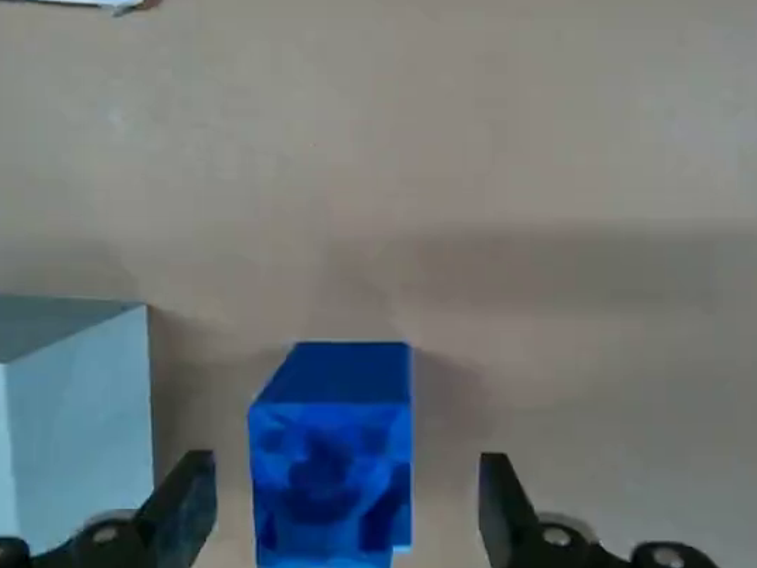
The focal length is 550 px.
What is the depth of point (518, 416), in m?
0.216
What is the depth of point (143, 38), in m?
0.197
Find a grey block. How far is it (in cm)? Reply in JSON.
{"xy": [40, 396], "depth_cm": 15.4}
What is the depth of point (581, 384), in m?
0.213
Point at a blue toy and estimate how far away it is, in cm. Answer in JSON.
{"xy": [330, 455], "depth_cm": 14.4}
